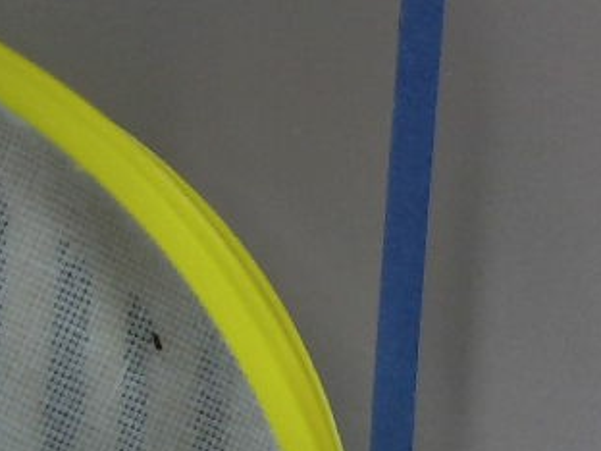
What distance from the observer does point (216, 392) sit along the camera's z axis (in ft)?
0.539

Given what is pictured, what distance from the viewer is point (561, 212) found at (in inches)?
8.13

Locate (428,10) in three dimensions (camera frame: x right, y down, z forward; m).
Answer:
(0.029, -0.049, 0.206)

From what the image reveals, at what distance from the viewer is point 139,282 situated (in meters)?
0.166

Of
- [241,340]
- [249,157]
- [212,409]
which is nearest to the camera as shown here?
[241,340]

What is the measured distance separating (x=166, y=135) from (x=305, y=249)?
41mm

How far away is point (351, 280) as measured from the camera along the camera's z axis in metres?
0.203

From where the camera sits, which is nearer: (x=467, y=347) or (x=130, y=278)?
(x=130, y=278)

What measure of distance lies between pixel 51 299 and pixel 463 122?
0.328ft

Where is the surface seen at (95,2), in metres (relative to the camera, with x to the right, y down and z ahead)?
(-0.046, -0.050, 0.202)

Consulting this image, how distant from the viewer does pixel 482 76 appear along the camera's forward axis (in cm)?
20.7

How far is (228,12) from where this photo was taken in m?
0.204

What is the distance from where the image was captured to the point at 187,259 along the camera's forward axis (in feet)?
0.412

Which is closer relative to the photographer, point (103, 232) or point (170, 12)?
point (103, 232)

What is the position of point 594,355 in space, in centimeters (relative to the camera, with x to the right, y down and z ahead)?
(6.8, 3.0, 20.6)

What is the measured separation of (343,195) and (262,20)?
44mm

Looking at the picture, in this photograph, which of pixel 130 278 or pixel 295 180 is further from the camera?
pixel 295 180

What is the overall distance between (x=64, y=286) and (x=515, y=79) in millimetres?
111

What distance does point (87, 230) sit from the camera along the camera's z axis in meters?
0.167

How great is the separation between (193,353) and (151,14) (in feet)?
0.269

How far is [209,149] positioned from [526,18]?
0.258ft

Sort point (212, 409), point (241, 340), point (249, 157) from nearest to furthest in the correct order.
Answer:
1. point (241, 340)
2. point (212, 409)
3. point (249, 157)

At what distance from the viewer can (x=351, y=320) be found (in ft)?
0.665
